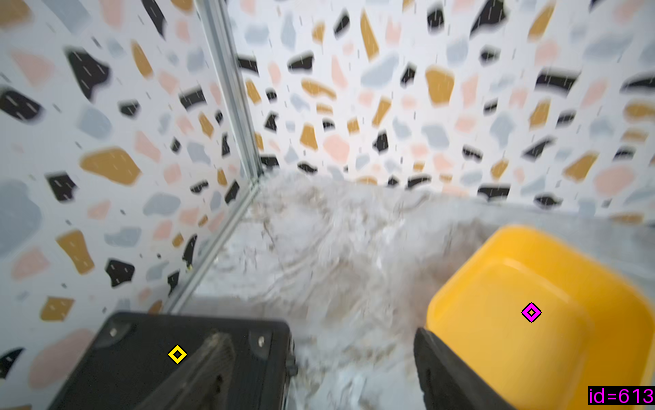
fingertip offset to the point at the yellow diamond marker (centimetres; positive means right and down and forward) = -14.2, 12.8, 7.9
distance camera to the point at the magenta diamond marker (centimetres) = 30.7
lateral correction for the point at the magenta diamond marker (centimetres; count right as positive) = 27.9
